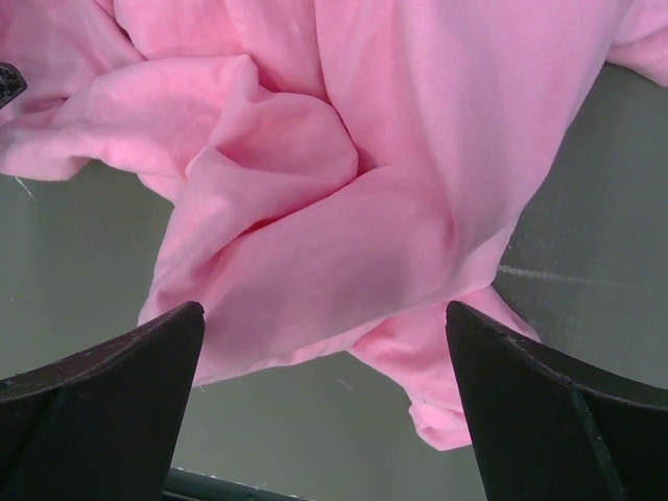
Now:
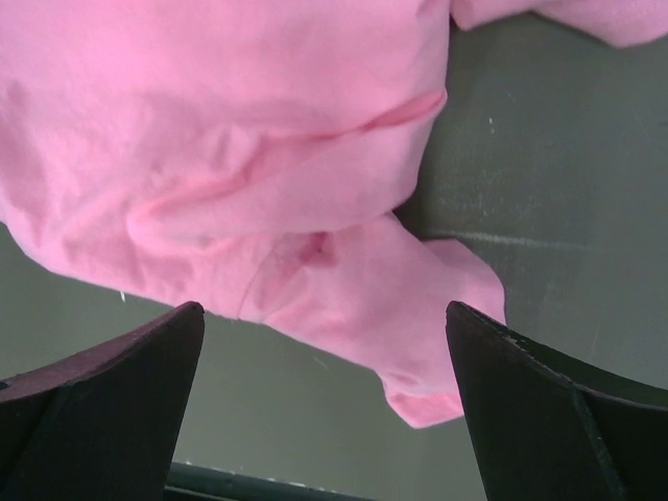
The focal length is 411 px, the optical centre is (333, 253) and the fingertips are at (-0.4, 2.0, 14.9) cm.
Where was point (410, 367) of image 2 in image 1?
[439, 393]
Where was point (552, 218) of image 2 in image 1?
[576, 254]
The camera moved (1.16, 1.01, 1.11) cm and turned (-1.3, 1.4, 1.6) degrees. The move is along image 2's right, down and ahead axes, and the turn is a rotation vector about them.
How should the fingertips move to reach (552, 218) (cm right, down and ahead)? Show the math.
Same point in image 1: (576, 254)
Lens distortion: small
Corrected for the turn = (576, 254) rotated by (1.3, -1.4, -1.6) degrees = (563, 238)
Shift in y = 238 - 218 = 20 px
Pixels from centre = 238 - 253 = -15 px
Depth = (focal length × move down - pixels from centre × move ahead) / shift = (411 × 1.01 - (-15) × 1.11) / 20 = (415.11 - (-16.65)) / 20 = 431.76 / 20 = 21.6 cm
Right of the camera = (x - centre x) × depth / focal length = (552 - 333) × 21.6 / 411 = 11.5 cm
Down from the camera = (y - centre y) × depth / focal length = (218 - 253) × 21.6 / 411 = -1.8 cm
Offset = (right, down, depth) - fingertips = (11.5, -1.8, 21.6) - (-0.4, 2.0, 14.9) = (11.9, -3.8, 6.7) cm
Would closing now pinch that exact spot? no
